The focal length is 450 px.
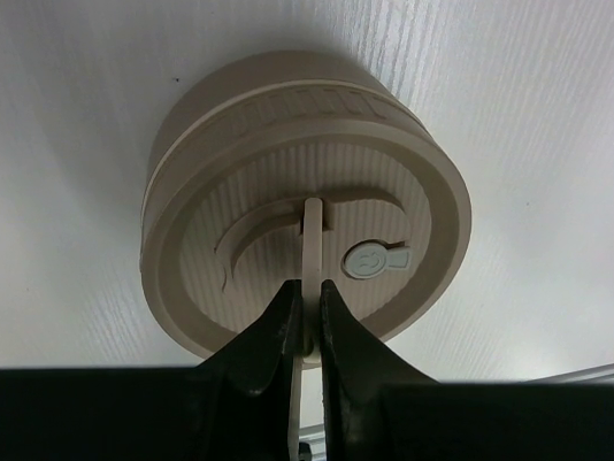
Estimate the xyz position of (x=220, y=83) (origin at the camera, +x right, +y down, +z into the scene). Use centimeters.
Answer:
(-3.0, -5.1, 15.6)

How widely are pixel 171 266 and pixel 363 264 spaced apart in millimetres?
64

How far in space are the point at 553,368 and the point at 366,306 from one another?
0.339 metres

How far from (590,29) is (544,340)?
0.270 meters

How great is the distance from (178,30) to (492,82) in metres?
0.135

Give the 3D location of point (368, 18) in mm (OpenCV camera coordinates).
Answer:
(23, -80, 169)

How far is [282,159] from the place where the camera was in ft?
0.423

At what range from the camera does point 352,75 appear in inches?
6.28

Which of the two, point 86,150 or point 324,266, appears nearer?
point 324,266

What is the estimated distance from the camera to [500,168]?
23.6cm

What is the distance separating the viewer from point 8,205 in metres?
0.184

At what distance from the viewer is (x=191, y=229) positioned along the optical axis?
137mm

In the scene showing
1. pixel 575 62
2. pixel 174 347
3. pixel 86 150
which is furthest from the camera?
pixel 174 347

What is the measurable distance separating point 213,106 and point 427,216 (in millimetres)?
80

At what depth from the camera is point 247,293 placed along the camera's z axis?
15.7 cm

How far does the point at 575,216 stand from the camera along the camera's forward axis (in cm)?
27.7

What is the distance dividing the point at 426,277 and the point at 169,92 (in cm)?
12.0

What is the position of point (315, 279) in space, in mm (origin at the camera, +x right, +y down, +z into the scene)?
(2, 14, 132)

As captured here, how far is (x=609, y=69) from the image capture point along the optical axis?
0.691 ft

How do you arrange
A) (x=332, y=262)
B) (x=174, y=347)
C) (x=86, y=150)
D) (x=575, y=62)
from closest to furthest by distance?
(x=332, y=262) < (x=86, y=150) < (x=575, y=62) < (x=174, y=347)

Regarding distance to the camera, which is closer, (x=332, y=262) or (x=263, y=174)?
(x=263, y=174)

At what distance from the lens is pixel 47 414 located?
1.26 inches

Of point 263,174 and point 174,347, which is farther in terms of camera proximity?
point 174,347
